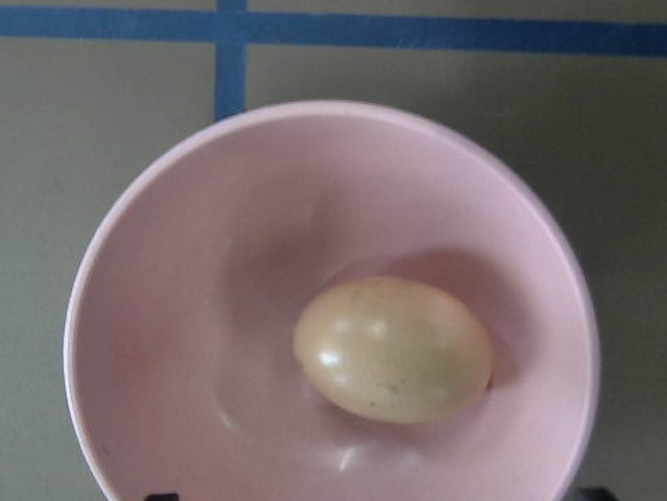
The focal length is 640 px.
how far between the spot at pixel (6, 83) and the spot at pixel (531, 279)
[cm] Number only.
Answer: 17.8
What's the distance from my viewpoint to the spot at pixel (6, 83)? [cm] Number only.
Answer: 21.2
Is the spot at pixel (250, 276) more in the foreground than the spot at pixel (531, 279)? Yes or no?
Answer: No
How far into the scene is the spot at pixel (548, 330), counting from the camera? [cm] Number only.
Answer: 17.5
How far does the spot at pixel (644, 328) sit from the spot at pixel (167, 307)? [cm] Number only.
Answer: 15.4
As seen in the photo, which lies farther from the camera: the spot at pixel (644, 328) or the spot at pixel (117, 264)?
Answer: spot at pixel (644, 328)
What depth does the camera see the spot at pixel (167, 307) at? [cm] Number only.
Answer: 19.5
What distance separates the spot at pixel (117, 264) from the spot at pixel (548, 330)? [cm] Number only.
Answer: 11.8
